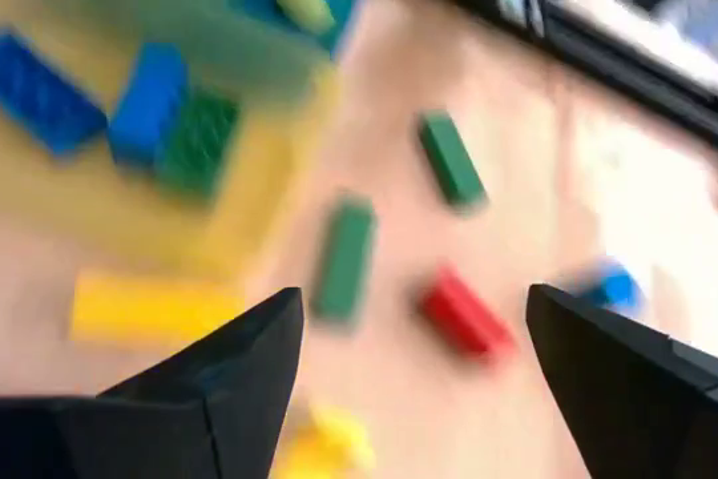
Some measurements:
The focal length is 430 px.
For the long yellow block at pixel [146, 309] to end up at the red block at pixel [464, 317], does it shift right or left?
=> Right.
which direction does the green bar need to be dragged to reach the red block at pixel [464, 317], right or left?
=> Right.
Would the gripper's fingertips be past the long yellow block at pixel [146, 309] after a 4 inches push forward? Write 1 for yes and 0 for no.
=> 1
